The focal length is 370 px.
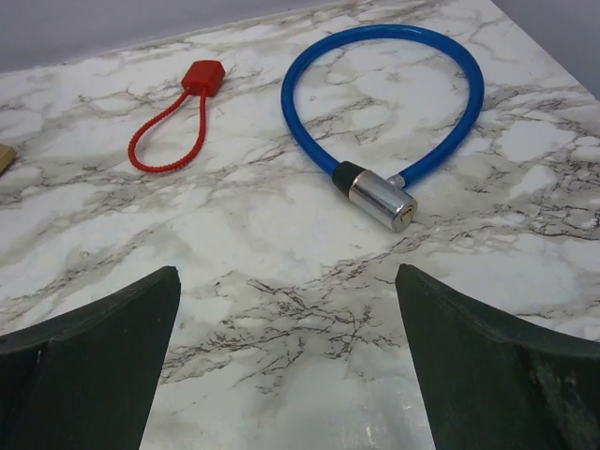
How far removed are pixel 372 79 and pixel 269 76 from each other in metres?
0.103

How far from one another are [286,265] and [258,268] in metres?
0.019

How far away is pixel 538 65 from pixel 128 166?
1.238 ft

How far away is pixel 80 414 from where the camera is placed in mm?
83

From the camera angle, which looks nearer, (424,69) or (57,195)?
(57,195)

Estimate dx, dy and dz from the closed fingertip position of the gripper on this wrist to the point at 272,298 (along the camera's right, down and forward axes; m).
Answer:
(-0.013, 0.025, 0.080)

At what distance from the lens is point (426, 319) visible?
4.60 inches

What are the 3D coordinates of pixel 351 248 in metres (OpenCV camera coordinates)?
(0.032, 0.014, 0.243)

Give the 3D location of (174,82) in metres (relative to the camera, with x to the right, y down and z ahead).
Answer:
(-0.134, -0.151, 0.383)

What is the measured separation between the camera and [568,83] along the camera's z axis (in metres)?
0.313

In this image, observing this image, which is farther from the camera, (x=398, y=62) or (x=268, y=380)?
(x=398, y=62)

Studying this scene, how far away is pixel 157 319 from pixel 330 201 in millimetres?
165

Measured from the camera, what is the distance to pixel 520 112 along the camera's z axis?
299mm

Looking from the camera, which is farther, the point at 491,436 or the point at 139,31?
the point at 139,31

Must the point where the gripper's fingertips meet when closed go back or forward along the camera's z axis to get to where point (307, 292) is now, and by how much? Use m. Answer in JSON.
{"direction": "forward", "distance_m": 0.079}

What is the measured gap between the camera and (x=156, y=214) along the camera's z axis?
0.280 meters

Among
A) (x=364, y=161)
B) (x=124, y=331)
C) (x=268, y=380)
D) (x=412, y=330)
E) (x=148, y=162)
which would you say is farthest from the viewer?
(x=148, y=162)

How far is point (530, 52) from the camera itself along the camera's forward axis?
34.4cm

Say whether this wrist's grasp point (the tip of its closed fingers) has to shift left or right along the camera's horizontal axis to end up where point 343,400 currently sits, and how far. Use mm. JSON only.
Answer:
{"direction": "right", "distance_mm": 28}

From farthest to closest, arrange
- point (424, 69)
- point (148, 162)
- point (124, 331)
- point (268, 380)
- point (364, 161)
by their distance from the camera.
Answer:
point (424, 69) → point (148, 162) → point (364, 161) → point (268, 380) → point (124, 331)

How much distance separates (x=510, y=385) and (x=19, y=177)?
0.395m

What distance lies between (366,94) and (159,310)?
0.908ft

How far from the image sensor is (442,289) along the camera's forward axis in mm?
112

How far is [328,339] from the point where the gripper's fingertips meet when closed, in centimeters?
7.9

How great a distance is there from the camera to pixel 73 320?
0.302 ft

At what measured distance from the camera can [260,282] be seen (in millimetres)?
237

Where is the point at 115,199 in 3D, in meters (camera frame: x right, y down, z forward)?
(-0.150, -0.022, 0.295)
